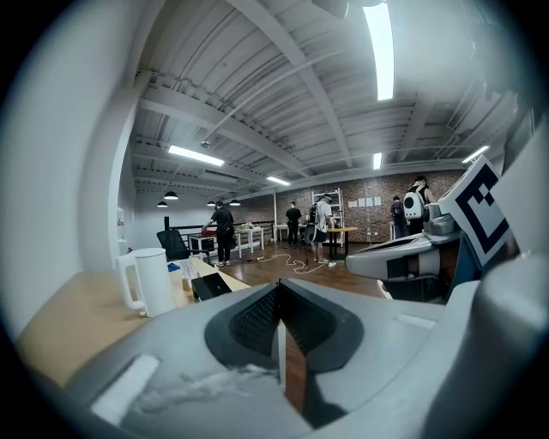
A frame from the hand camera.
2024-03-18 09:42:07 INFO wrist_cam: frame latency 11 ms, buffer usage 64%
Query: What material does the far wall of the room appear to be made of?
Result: Exposed brick.
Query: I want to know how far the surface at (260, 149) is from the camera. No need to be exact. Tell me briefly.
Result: Roughly 2.7m from the viewpoint.
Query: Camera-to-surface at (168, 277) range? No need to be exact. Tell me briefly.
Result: Maybe 0.4m.
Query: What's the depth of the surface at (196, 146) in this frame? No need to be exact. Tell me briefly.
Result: About 2.7m.
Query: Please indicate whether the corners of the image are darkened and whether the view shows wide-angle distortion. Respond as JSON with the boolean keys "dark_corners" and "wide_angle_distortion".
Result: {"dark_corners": true, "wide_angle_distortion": true}
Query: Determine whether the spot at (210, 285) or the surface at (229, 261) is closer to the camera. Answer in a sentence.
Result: The spot at (210, 285) is nearer.
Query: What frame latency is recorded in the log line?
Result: 11 ms.
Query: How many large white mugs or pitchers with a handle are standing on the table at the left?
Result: There is one large white vessel with a handle on the table.
